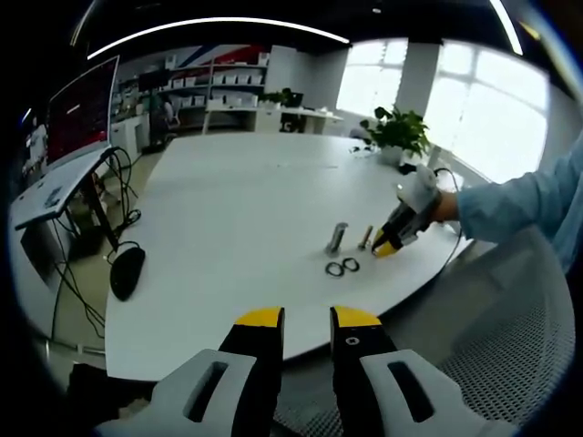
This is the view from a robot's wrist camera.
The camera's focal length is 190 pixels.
What's the camera depth reading for the spot at (395, 176)? A rough figure will do. Answer: 87 cm.
I want to know how far the spot at (219, 93) is from the camera. A rough figure will do. Answer: 384 cm.
depth from camera for the spot at (229, 291)
A rough figure will do. Answer: 27 cm.
